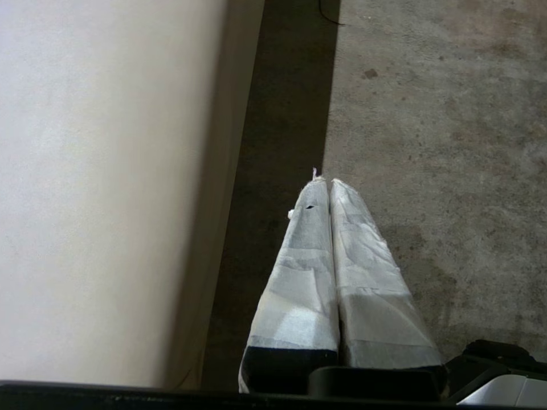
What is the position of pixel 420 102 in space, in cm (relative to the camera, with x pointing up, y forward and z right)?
(18.9, 66.8, 27.2)

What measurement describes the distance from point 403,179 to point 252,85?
1.048 feet

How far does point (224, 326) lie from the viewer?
0.606 meters

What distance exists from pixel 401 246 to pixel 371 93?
28.4cm

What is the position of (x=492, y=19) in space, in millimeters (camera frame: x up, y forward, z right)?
(361, 694, 425)

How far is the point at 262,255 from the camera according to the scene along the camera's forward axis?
24.56 inches

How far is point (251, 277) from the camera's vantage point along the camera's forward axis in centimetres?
61.9

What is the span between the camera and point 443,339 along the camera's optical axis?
0.603 metres

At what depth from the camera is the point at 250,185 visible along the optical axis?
64.5 cm

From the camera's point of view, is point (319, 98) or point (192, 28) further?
point (319, 98)

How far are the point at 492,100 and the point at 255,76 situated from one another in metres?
0.442

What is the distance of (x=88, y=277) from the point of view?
28.7cm

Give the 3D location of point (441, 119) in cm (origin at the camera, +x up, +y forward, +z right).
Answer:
(15.7, 66.2, 30.8)

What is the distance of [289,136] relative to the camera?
659mm

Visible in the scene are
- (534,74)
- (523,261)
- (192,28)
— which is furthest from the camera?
(534,74)

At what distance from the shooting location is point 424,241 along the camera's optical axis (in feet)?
2.053

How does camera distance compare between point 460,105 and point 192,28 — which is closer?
point 192,28

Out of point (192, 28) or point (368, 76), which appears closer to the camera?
point (192, 28)

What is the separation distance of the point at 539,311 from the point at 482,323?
104 mm

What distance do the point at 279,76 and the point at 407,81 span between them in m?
0.237

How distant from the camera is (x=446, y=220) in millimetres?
631

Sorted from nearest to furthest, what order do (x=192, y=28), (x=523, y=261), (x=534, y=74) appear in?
1. (x=192, y=28)
2. (x=523, y=261)
3. (x=534, y=74)

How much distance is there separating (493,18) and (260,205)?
1.906ft
